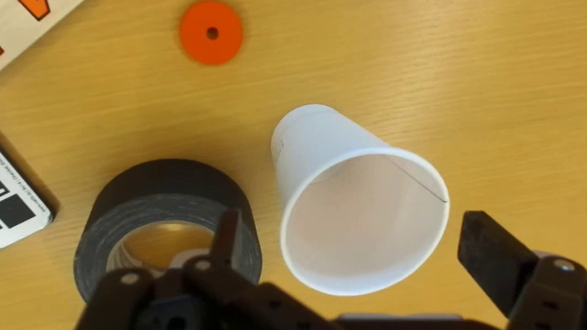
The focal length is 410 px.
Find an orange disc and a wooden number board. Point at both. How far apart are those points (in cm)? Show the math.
Orange disc: pixel (210, 27), depth ≈ 24.0 cm
Wooden number board: pixel (12, 11), depth ≈ 21.7 cm
Difference across the image ≈ 10.1 cm
Depth difference = 24.0 − 21.7 = 2.3 cm
Straight-line distance = √(difference across the image² + depth difference²) = √(10.1² + 2.3²) = 10.4 cm
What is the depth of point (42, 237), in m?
0.294
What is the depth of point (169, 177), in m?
0.260
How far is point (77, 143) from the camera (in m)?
0.268
